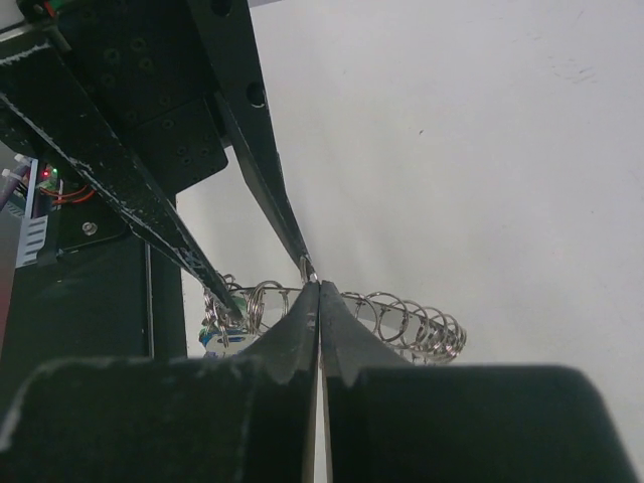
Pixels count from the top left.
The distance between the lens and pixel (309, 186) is four hundred two millimetres.
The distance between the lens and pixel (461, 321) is three hundred twenty-seven millimetres.
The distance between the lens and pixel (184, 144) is one hundred eighty-three millimetres.
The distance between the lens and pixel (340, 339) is ninety-two millimetres.
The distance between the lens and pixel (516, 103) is four hundred twenty-nine millimetres.
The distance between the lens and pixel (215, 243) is three hundred eighty-two millimetres.
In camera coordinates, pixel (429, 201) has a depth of three hundred eighty-one millimetres.
